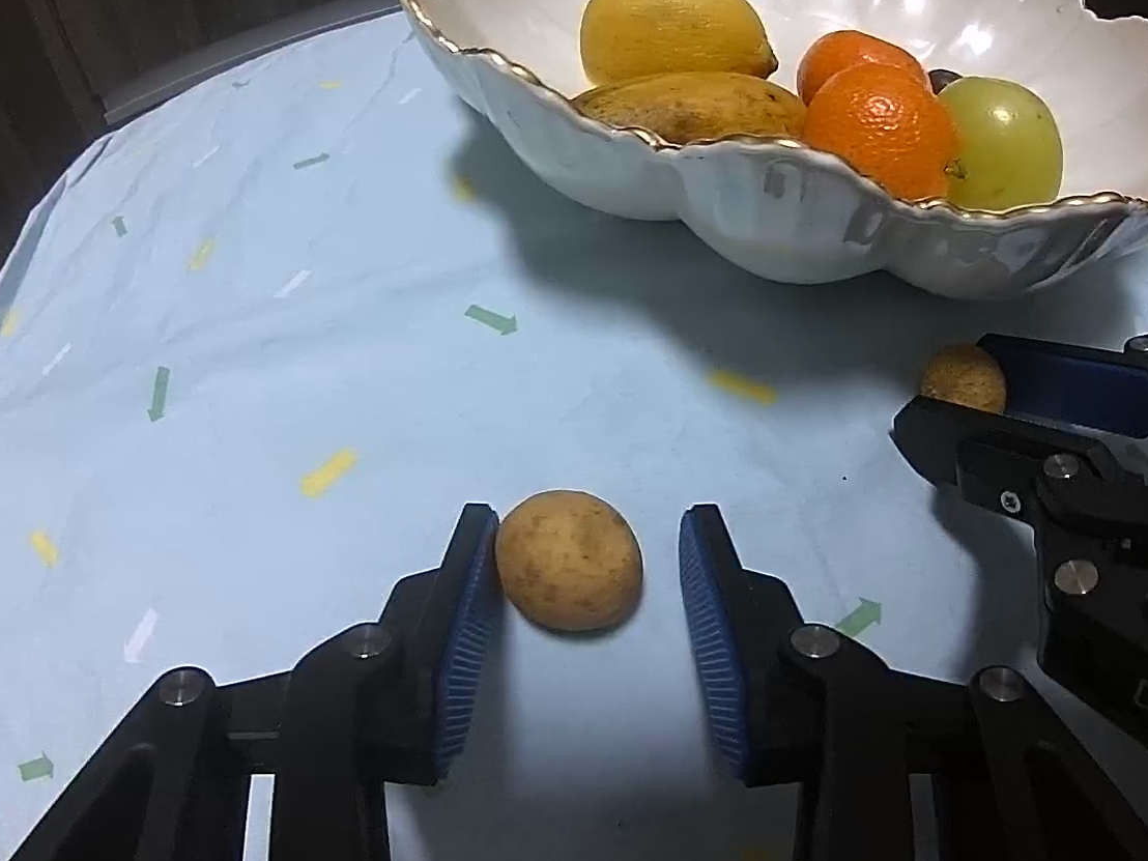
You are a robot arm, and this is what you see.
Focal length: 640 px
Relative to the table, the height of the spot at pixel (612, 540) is 2cm.
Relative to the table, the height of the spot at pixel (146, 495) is 0cm.
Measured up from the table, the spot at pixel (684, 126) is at 4cm.
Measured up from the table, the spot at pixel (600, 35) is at 4cm.
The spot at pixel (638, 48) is 4cm above the table.
